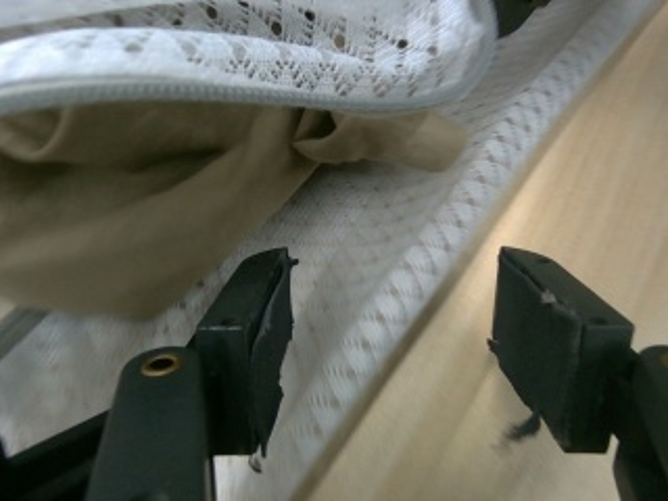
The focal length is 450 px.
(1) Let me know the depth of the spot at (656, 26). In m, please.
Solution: 0.158 m
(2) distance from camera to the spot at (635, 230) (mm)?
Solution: 123 mm
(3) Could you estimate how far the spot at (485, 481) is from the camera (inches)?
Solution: 3.9 in
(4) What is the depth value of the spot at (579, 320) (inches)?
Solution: 2.6 in
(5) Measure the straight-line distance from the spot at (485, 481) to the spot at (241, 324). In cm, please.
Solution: 6.9 cm
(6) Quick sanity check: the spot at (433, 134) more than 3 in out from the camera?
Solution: yes
